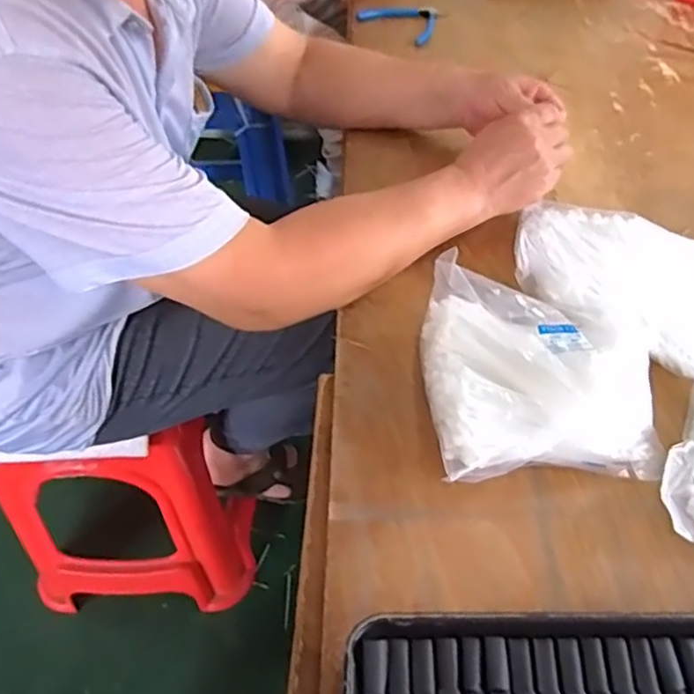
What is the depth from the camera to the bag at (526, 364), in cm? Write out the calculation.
Edge pixels: (420, 361), (649, 361)
True size parallel to the image plane: about 18.9 cm
Size in pixels = 649 - 420 = 229 px
Focal length: about 680 px
Distance from the camera = focal length * true size / size in pixels = 680 * 18.9 / 229 = 56.1 cm
